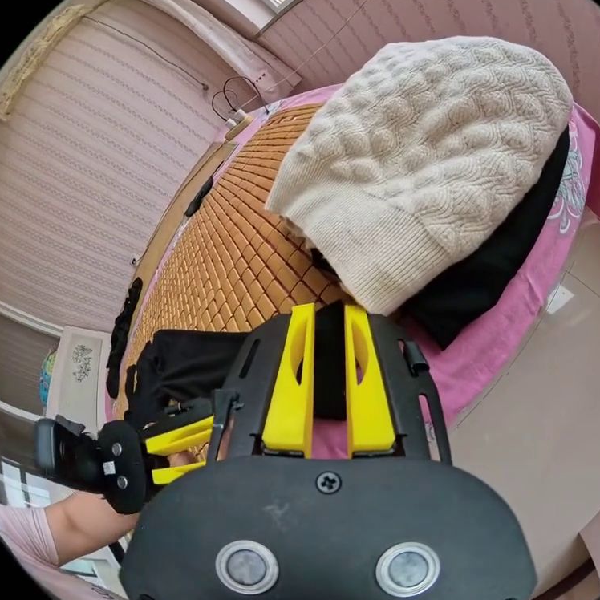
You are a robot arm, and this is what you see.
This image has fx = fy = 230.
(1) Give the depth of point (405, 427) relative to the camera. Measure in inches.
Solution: 2 in.
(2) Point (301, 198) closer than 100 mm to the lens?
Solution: No.
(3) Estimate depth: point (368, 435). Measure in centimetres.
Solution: 6 cm.
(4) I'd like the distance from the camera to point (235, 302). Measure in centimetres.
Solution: 37 cm.
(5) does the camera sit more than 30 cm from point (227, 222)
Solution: Yes.
